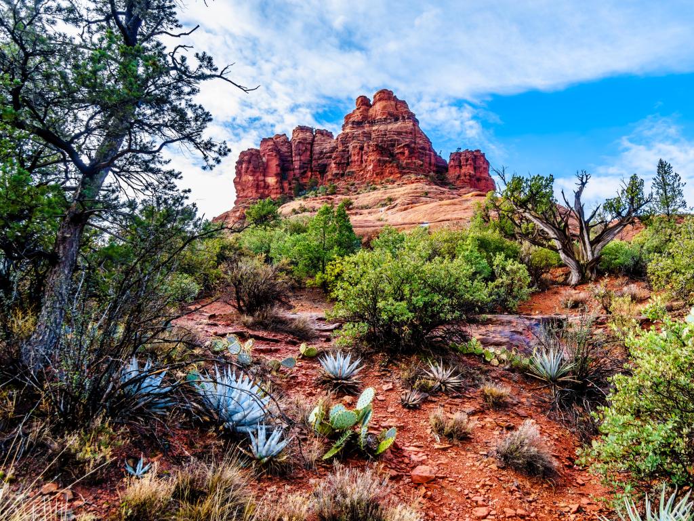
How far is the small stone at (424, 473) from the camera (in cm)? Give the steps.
Edges: (410, 474), (435, 474)
True size: about 26.6 cm
Size in the image = 435 - 410 = 25 px
Focal length: about 330 px
Distance = focal length * true size / size in the image = 330 * 26.6 / 25 = 351.1 cm
